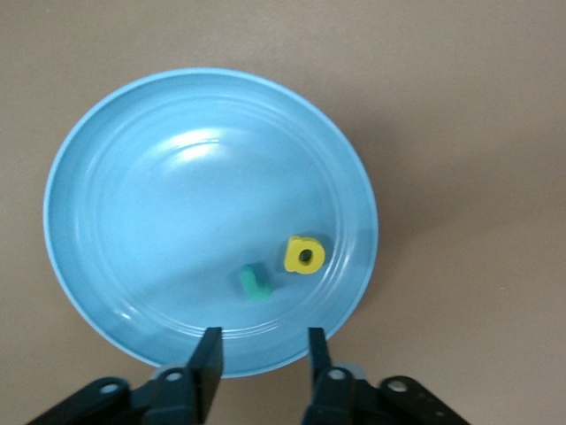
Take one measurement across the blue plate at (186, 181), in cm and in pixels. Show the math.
Real span ≈ 19.4 cm
Opposite edges: (45, 195), (376, 245)
Apparent span = sqrt((376 - 45)^2 + (245 - 195)^2) = 335 px
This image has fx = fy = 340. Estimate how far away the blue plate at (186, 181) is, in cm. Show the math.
Depth = focal length * real span / apparent span = 340 * 19.4 / 335 = 19.7 cm
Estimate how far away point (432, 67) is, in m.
0.206
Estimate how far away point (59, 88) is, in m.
0.199
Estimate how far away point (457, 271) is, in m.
0.248
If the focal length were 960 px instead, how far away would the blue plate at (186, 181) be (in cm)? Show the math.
Depth = focal length * real span / apparent span = 960 * 19.4 / 335 = 55.6 cm
